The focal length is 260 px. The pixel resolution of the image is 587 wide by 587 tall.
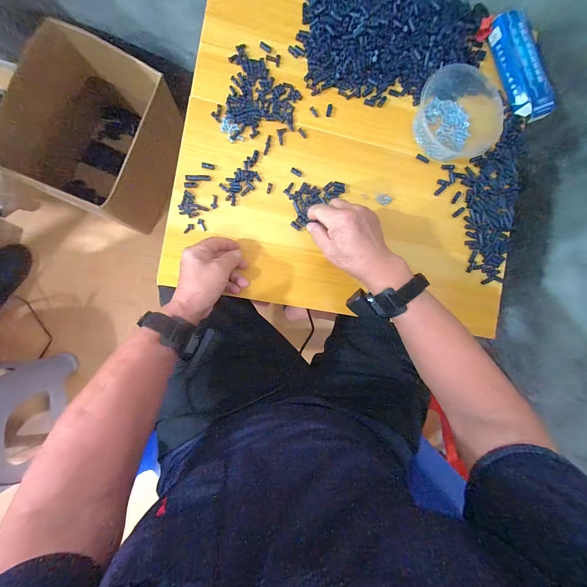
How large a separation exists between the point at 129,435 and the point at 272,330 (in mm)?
262

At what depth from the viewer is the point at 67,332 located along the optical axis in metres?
0.817

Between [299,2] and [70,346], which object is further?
[70,346]

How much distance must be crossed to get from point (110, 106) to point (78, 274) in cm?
51.2

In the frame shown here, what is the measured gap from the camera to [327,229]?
343 millimetres

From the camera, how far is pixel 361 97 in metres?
0.439

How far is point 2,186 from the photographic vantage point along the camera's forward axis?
77.8 cm

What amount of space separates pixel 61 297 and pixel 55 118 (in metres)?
0.501

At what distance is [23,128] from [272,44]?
67.2 cm

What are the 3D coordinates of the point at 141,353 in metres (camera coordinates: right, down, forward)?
(-0.162, 0.063, 0.277)

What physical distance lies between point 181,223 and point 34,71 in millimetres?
646

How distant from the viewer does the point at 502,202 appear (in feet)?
1.539

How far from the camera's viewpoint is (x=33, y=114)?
2.118ft

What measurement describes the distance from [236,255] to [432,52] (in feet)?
1.508

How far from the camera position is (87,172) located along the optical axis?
2.605 ft

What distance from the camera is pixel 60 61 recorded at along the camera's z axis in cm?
64.1

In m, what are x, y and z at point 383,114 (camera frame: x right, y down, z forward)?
(0.153, -0.307, 0.444)

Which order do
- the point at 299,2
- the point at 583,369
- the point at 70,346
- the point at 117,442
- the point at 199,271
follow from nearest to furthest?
the point at 117,442 → the point at 199,271 → the point at 299,2 → the point at 583,369 → the point at 70,346

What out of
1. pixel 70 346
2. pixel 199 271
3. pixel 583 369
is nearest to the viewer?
pixel 199 271

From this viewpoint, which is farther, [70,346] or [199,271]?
[70,346]

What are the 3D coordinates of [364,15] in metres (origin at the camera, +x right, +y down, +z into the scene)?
(0.110, -0.432, 0.404)

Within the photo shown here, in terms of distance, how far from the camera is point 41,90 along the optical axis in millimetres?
641

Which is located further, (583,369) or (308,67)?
(583,369)
